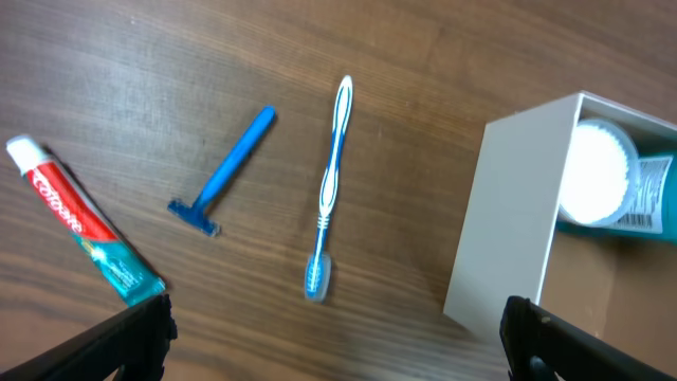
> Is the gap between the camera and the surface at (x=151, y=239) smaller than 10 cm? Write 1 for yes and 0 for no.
0
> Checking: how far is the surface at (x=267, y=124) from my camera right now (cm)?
27.7 cm.
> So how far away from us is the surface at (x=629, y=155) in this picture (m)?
The surface at (x=629, y=155) sits about 0.258 m away.
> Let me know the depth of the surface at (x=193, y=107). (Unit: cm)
About 27.6 cm from the camera.
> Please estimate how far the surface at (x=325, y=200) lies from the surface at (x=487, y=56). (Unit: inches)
approx 8.3 in
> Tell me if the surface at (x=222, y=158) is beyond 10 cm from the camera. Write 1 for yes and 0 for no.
1
